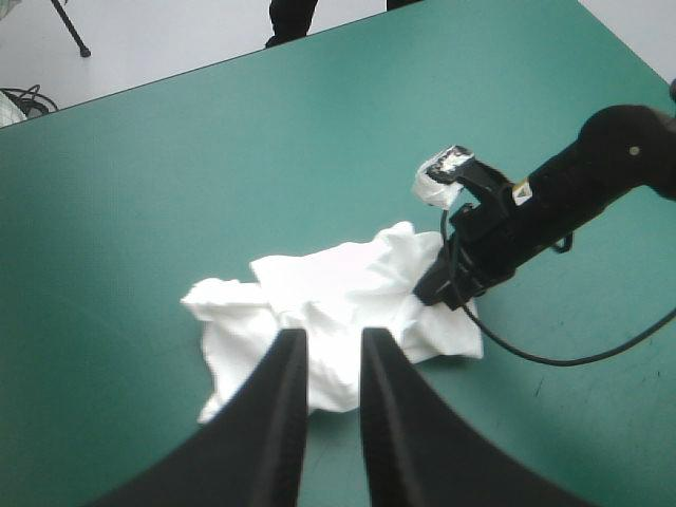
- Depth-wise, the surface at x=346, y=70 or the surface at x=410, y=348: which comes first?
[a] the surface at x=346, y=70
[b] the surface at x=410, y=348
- [b] the surface at x=410, y=348
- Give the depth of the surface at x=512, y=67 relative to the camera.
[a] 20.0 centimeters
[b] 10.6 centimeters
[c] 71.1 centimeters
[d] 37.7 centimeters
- [c] 71.1 centimeters
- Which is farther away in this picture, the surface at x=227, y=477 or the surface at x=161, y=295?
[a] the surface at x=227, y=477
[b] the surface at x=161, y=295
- [b] the surface at x=161, y=295
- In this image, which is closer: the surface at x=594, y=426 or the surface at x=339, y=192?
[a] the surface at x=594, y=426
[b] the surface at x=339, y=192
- [a] the surface at x=594, y=426
